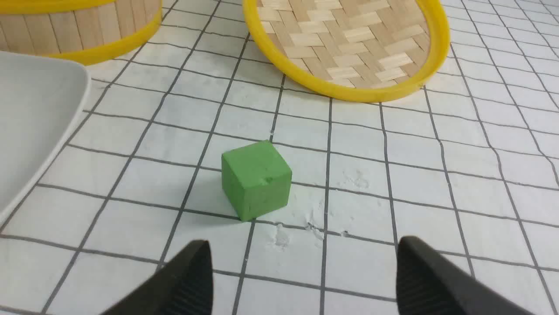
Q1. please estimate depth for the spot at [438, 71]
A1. 17.2 inches

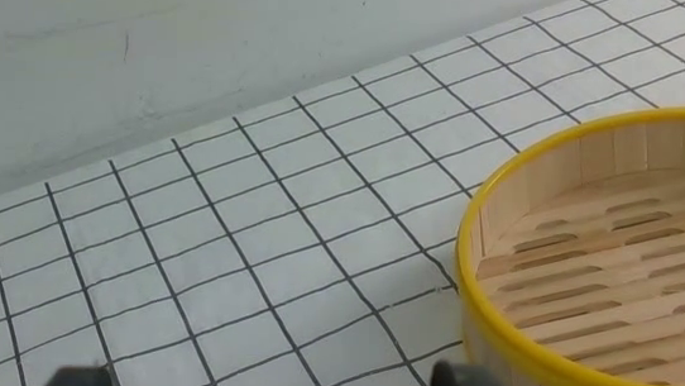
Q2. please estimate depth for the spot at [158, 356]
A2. 25.4 inches

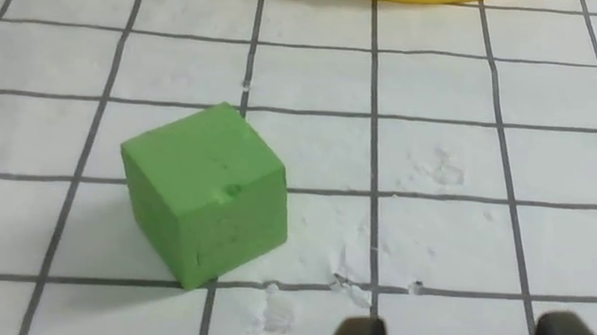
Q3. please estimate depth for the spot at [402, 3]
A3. 14.7 inches

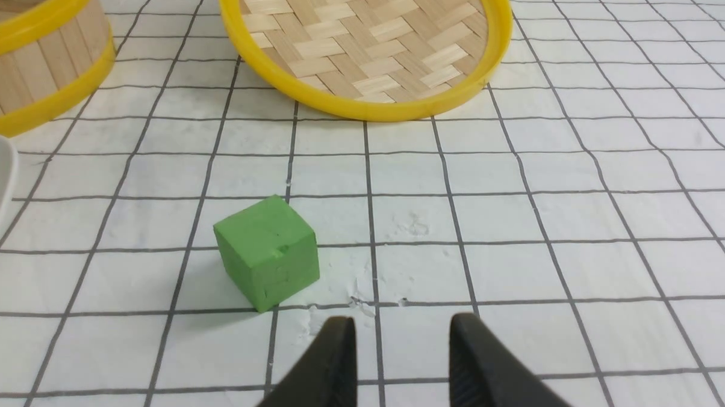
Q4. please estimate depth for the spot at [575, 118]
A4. 15.1 inches

